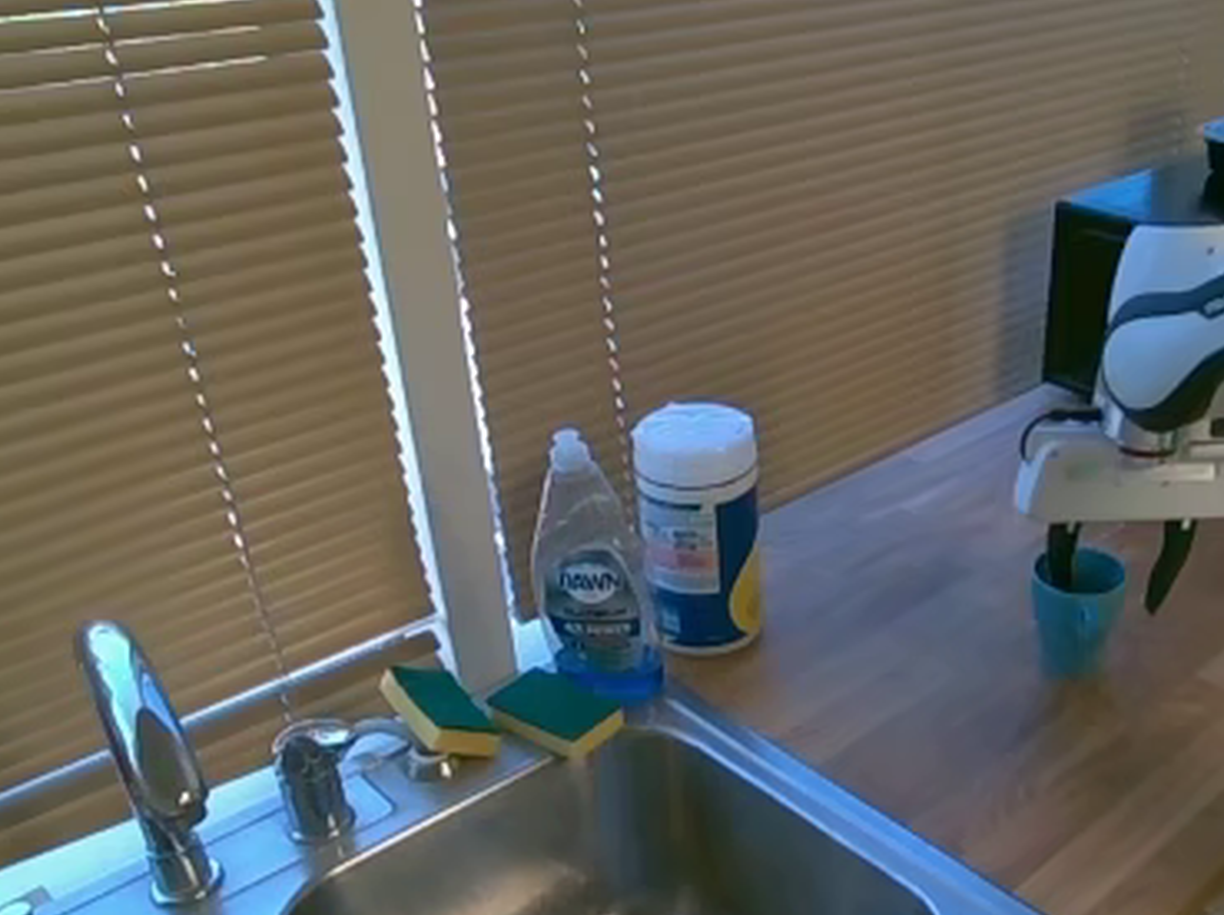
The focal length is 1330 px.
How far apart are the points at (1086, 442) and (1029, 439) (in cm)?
4.6
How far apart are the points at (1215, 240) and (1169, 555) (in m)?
0.29
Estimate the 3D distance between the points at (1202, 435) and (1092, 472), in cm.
9.1
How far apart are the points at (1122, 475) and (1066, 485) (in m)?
0.05
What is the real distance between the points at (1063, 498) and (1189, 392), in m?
0.21
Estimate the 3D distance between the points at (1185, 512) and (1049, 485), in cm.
13.0
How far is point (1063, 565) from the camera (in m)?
1.14
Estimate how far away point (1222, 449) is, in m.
1.10
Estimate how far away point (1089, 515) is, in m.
1.12
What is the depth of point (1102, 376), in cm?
95.3
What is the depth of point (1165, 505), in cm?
112.7
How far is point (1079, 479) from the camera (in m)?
1.10
